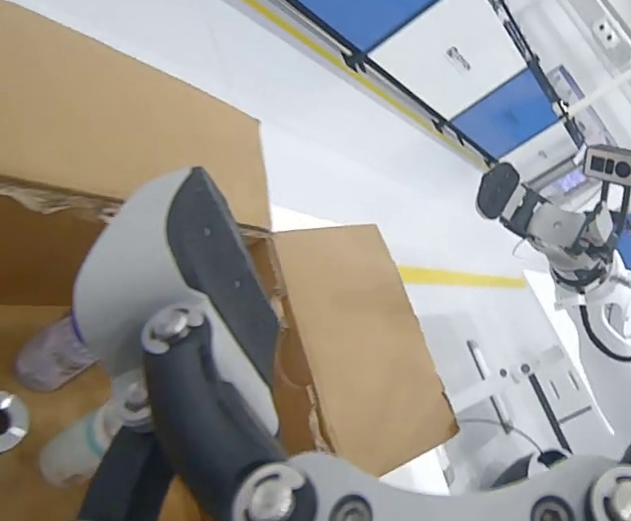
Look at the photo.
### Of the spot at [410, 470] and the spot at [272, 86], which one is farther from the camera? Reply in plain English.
The farther one is the spot at [272, 86].

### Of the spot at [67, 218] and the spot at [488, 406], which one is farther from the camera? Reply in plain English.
The farther one is the spot at [488, 406].

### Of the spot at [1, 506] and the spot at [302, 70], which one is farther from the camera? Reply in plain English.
The farther one is the spot at [302, 70].

